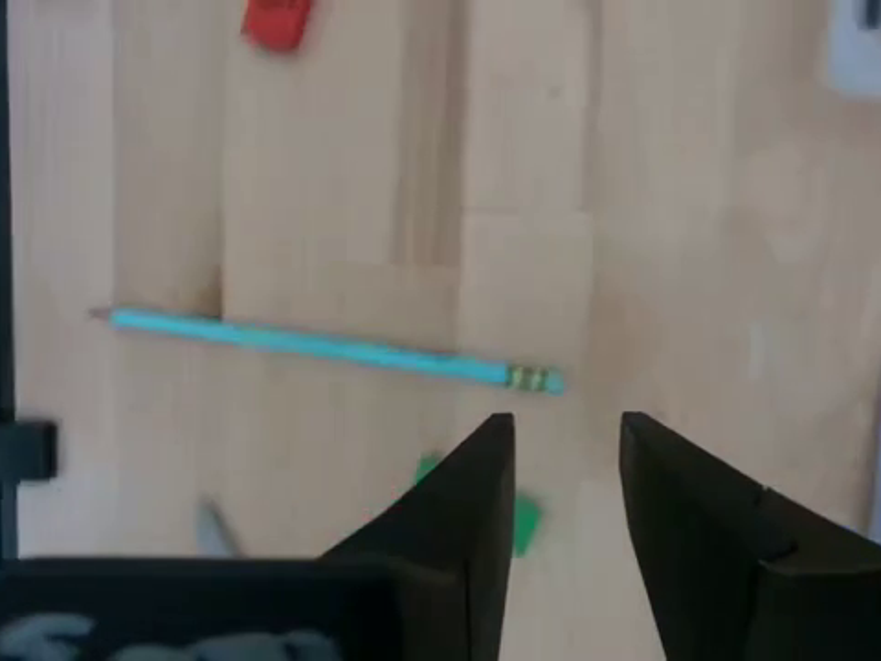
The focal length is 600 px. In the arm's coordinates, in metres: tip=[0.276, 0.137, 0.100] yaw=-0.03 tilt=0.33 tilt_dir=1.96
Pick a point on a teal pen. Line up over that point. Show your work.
Teal pen: pixel (535, 379)
Spot straight below the gripper: (576, 362)
Error right in the picture ≈ -0.015 m
Error up in the picture ≈ -0.006 m
Picture right, in the arm's axes = (cos(yaw), sin(yaw)) = (cos(-0.03), sin(-0.03)) = (1.000, -0.030)
Picture up, in the arm's axes = (-sin(yaw), cos(yaw)) = (0.030, 1.000)
Move = error right × picture right + error up × picture up = -0.015 × (1.000, -0.030) + (-0.006) × (0.030, 1.000) = (-0.015, -0.006) m
New position = tip + move = (0.276, 0.137) + (-0.015, -0.006) = (0.261, 0.131) m
Length of the move = √((-0.015)² + (-0.006)²) = 0.016 m
Lined up already (within 0.02 m)? 0.016 < 0.02, so yes
